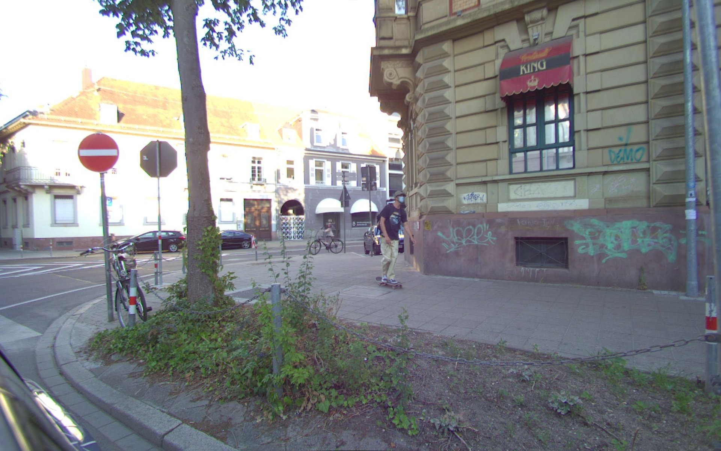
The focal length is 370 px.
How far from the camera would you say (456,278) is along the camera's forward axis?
24.5 feet

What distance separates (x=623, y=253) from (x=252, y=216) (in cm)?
2984

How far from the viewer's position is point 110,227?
27.0 metres

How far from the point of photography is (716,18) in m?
1.40

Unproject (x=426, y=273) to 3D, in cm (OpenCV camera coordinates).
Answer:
(155, 104, 818)

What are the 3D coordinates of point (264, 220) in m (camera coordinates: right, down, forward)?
(-8.09, -0.32, 33.36)

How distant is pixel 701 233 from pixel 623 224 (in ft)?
3.12

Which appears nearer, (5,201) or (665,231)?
(665,231)

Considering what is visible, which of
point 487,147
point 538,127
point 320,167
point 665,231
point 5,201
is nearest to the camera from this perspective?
point 665,231

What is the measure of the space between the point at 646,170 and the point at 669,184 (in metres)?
0.41

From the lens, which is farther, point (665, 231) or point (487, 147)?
point (487, 147)

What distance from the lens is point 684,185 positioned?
222 inches

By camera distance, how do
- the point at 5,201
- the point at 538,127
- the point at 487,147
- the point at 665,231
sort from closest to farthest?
the point at 665,231, the point at 538,127, the point at 487,147, the point at 5,201

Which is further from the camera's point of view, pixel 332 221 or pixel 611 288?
pixel 332 221

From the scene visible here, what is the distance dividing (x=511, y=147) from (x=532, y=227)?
5.26 feet

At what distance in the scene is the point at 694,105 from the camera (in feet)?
17.7

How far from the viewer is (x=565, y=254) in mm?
6761

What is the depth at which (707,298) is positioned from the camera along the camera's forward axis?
507 cm

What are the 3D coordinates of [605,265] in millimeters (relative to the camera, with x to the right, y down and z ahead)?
(4191, 669, 6254)

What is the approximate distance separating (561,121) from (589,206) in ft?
5.33

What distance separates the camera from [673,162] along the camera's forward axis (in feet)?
19.0

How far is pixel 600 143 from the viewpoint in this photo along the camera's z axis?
6.44 metres

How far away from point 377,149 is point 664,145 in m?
35.9
